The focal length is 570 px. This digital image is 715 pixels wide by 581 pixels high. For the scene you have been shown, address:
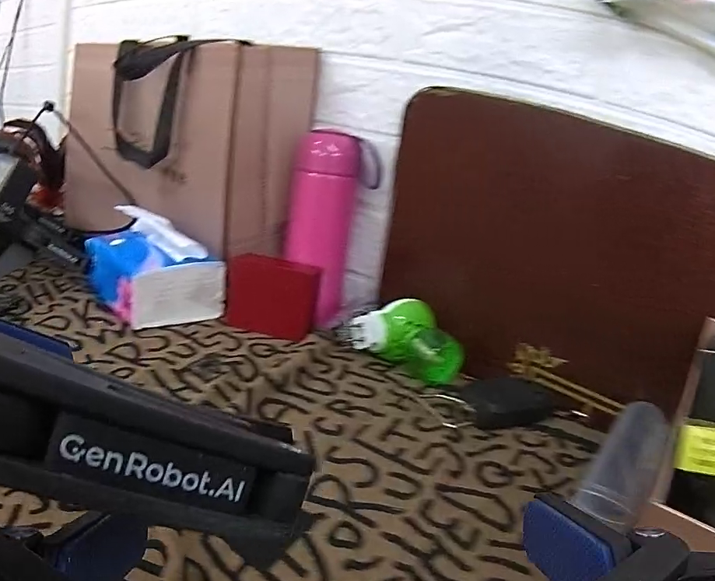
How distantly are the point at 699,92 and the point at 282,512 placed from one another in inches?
18.07

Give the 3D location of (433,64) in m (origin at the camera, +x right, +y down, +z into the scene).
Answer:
(0.073, -0.216, 0.521)

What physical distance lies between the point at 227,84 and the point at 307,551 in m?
0.412

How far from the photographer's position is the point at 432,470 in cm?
38.1

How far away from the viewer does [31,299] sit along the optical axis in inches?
21.76

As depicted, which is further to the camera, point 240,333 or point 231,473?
point 240,333

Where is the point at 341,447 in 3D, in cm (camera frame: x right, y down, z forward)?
(-1.1, 10.9, 39.6)

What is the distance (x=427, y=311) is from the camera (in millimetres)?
530

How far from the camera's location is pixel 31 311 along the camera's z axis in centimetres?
52.8

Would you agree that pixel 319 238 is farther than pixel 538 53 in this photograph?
Yes

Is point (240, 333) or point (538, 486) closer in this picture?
point (538, 486)

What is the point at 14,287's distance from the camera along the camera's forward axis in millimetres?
579

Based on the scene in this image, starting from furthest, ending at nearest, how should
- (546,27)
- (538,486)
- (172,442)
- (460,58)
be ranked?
(460,58) → (546,27) → (538,486) → (172,442)

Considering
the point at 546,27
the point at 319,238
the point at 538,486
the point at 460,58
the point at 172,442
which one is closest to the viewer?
the point at 172,442

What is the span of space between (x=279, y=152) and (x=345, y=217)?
100mm

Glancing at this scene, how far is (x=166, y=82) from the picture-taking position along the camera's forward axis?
571 mm

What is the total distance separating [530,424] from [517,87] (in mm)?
292

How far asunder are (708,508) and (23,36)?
3.990 ft

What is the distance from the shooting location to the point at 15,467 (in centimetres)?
7.7

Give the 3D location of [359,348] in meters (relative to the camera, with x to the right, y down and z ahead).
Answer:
(0.001, 0.051, 0.511)

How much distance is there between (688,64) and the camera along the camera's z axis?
1.297ft

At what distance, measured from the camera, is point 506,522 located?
342 mm
